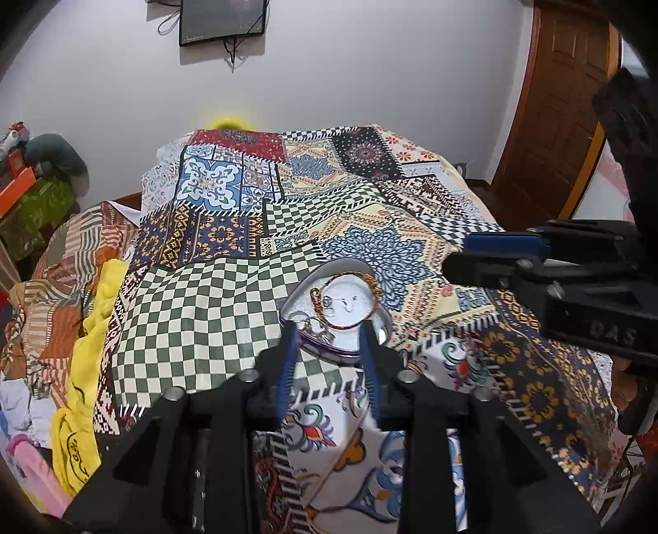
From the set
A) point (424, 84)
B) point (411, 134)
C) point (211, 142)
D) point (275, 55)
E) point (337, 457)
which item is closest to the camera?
point (337, 457)

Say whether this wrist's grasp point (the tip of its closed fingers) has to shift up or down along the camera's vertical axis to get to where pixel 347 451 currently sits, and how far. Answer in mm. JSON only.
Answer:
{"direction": "down", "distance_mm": 112}

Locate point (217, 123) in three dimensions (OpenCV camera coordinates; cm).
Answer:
(-57.6, -72.6, 105.6)

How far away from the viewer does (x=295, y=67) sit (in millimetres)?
970

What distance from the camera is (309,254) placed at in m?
0.313

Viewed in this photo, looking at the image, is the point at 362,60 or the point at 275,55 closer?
the point at 275,55

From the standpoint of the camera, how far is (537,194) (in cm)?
136.1

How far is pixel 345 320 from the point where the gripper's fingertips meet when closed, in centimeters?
9.4

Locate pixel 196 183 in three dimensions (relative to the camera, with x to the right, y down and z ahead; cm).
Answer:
(-23.7, -14.5, 39.0)

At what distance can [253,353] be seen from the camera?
8.78 inches

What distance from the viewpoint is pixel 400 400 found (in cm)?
7.0

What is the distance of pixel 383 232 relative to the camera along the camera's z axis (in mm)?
336

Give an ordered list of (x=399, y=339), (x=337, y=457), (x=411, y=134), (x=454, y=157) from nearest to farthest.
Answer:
(x=337, y=457)
(x=399, y=339)
(x=411, y=134)
(x=454, y=157)

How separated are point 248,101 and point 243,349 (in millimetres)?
1257

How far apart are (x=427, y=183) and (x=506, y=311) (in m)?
0.429

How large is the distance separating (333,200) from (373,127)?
16.33 inches

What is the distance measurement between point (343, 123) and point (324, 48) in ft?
1.535

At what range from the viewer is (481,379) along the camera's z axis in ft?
0.564

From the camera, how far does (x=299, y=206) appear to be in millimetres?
452

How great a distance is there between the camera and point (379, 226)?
1.141ft

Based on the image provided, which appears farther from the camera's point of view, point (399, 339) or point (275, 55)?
point (275, 55)

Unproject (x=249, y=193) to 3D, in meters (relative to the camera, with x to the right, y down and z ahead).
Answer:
(-0.148, -0.132, 0.439)

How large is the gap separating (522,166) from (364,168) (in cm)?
174.2

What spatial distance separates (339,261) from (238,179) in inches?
12.20

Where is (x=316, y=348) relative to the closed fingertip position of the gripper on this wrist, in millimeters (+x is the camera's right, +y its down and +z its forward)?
(-11, 40, 87)

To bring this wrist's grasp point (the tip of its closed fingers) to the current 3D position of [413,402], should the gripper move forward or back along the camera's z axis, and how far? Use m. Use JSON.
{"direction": "back", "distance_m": 0.064}

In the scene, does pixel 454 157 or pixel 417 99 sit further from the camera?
pixel 454 157
